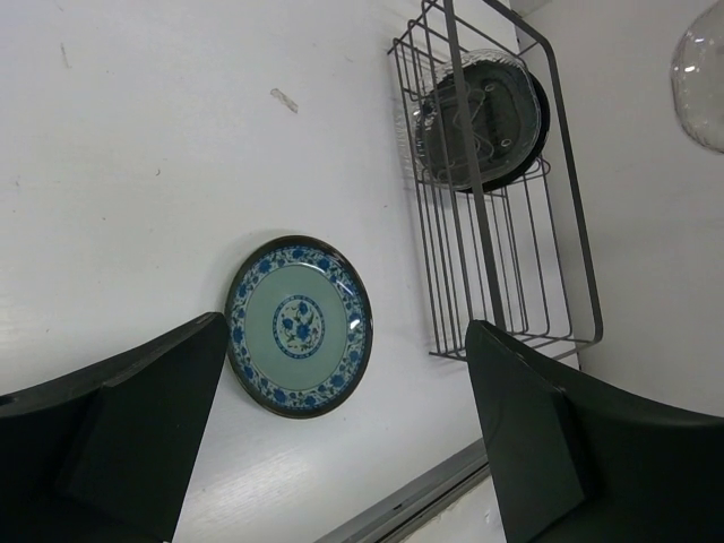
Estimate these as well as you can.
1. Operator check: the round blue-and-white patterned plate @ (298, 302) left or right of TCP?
Left
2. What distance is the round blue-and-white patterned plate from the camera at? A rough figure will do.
Approximately 38 centimetres
